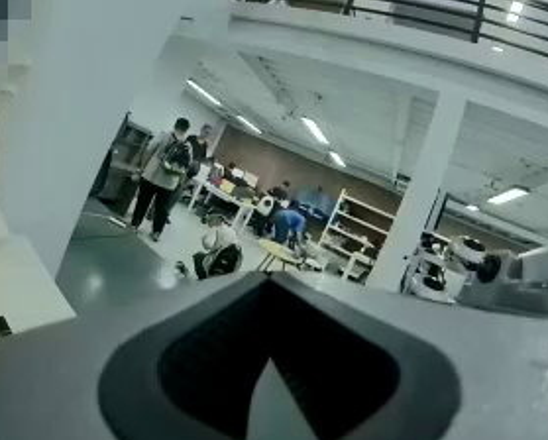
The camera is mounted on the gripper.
> Is it the surface at <50, 46> or the surface at <492, 42> that's closer to the camera?
The surface at <50, 46>.
> Please tell me the depth of the surface at <446, 152> as seen from the camera. Answer in m.
Around 2.01 m.
> distance from camera to the surface at <421, 376> in m?
Around 0.06 m.
> For this photo, is the surface at <421, 10> or the surface at <521, 109> closer to the camera?
The surface at <521, 109>.
> For this image, determine the depth of the surface at <450, 77>. Answer in m.
Around 1.98 m.
